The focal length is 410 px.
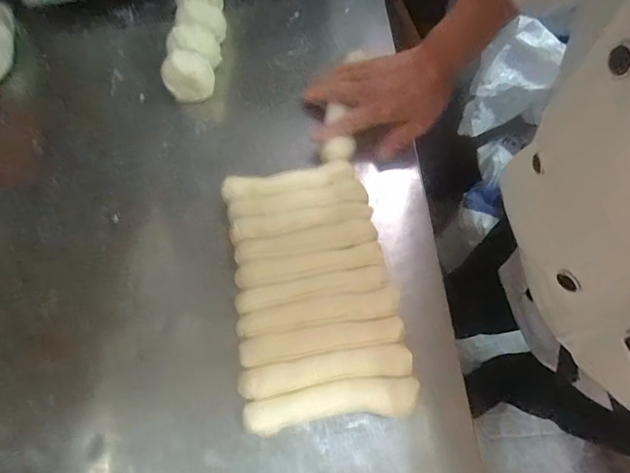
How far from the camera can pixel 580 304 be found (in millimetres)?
244

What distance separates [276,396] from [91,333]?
0.179 m

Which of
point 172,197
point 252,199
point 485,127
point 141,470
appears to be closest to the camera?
point 141,470

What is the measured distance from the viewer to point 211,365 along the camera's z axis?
0.353 meters

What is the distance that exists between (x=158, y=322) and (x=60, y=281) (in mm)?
104

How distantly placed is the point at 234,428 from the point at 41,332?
0.196m

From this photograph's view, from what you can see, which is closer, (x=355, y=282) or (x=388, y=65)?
(x=355, y=282)

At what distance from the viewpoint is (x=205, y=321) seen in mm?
371

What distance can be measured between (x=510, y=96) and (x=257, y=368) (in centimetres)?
69.3

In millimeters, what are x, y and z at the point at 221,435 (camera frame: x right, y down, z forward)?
(-76, 161, 330)

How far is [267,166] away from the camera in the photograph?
1.475 ft

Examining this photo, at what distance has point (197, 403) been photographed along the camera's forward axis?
1.113ft

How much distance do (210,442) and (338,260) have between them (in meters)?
0.182

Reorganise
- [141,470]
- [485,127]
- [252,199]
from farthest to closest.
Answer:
1. [485,127]
2. [252,199]
3. [141,470]

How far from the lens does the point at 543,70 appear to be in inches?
27.26

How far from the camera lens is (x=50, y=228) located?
40.4cm

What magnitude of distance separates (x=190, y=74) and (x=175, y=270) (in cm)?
22.1

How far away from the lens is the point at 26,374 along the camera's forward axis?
0.350 m

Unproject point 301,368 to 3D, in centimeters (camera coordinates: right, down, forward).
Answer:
(-1.1, 10.8, 33.3)

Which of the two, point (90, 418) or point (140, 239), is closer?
point (90, 418)

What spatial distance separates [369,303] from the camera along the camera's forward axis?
0.352m

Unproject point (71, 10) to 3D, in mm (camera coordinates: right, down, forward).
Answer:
(-331, -307, 553)
